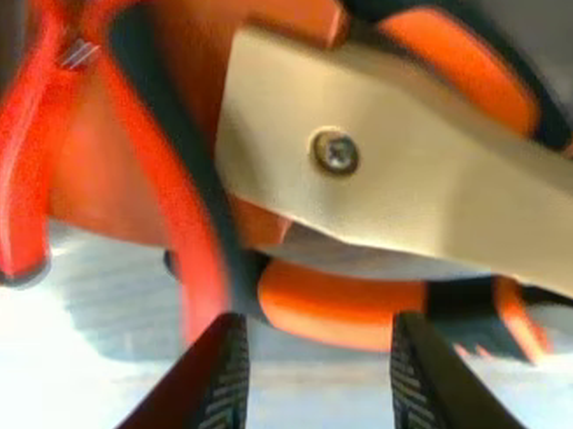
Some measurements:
In the wrist view, how should the gripper be shifted to sit in line with the red-handled pliers at pixel [109, 27]? I need it in centimeters.
Left by 4.0 cm, up by 4.4 cm.
Tell me the distance from the viewpoint to the red-handled pliers at pixel [109, 27]. I need it in centimeters.
~10.9 cm.
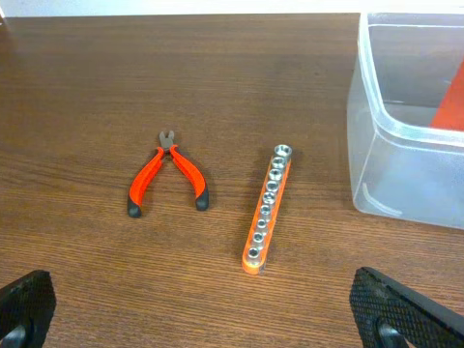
Tell me the distance from the viewpoint to the pliers at pixel [168, 148]. I need it in centimeters.
~32.0 cm.
